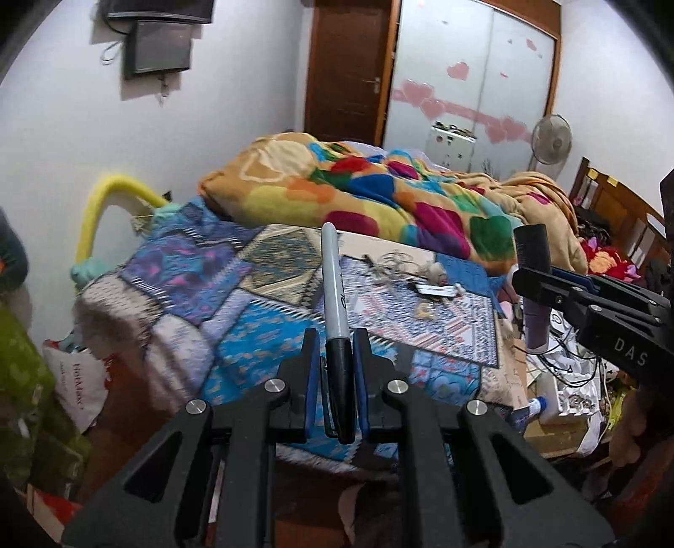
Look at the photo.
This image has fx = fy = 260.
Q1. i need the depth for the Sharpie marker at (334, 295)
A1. roughly 0.135 m

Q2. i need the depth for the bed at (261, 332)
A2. roughly 0.375 m

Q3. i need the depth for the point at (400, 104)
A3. roughly 1.799 m

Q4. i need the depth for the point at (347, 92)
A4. roughly 2.294 m

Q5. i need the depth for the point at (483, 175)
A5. roughly 1.020 m

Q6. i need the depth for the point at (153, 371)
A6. roughly 0.314 m

